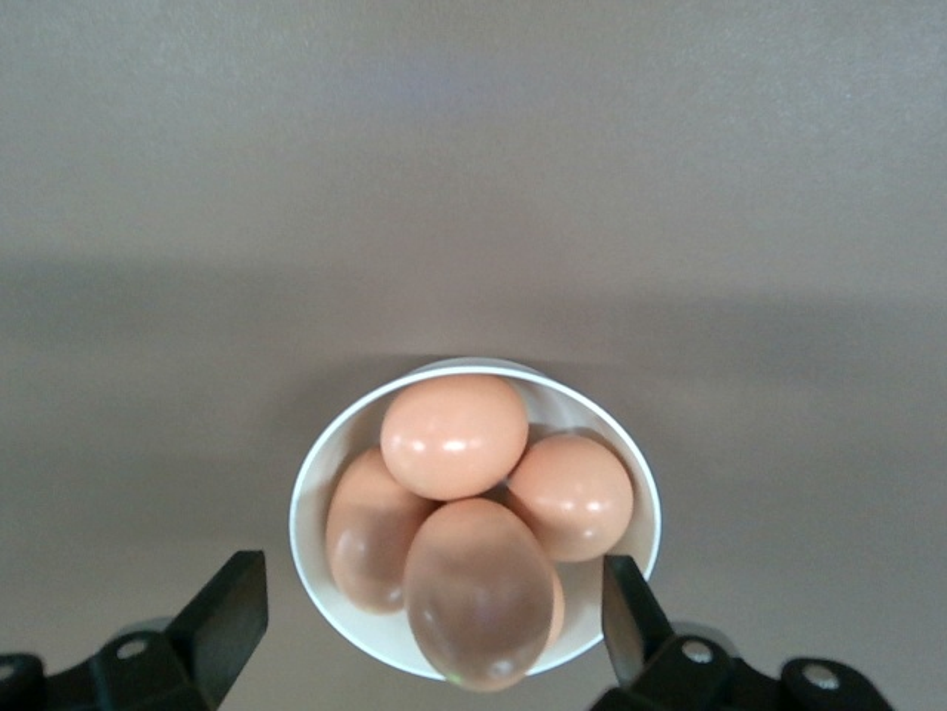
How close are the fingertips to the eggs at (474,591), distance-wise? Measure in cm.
1.2 centimeters
